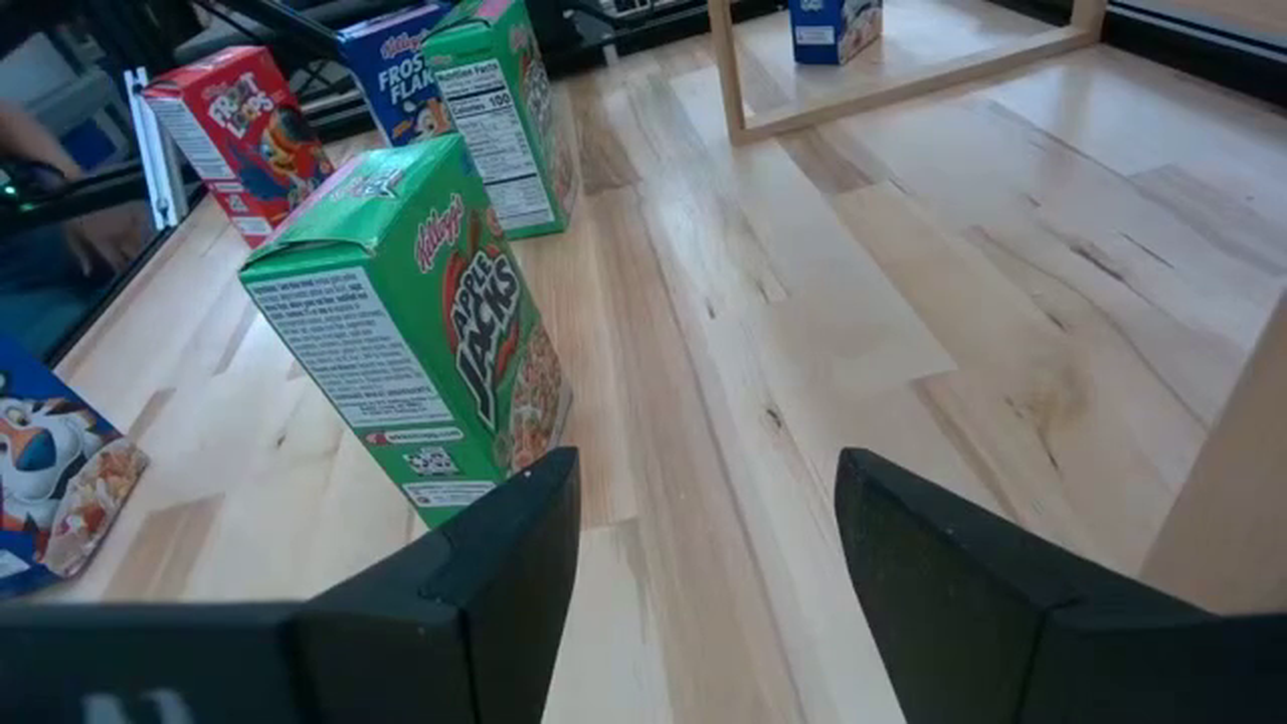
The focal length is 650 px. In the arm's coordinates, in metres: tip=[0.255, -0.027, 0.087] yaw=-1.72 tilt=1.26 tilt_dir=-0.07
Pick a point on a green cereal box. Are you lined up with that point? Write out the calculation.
Green cereal box: at (383, 280)
Going straight down, the gripper lands: below the image
Offset right in the image: about -0.081 m
Offset up in the image: about 0.073 m
Image right, in the arm's axes = (cos(yaw), sin(yaw)) = (cos(-1.72), sin(-1.72)) = (-0.149, -0.989)
Image up, in the arm's axes = (-sin(yaw), cos(yaw)) = (0.989, -0.149)
Move = offset right * image right + offset up * image up = -0.081 * (-0.149, -0.989) + 0.073 * (0.989, -0.149) = (0.084, 0.069) m
New position = tip + move = (0.255, -0.027) + (0.084, 0.069) = (0.339, 0.042) m
Length of the move = sqrt(0.084^2 + 0.069^2) = 0.109 m
Lined up (within 0.02 m)? 0.109 >= 0.02, so no
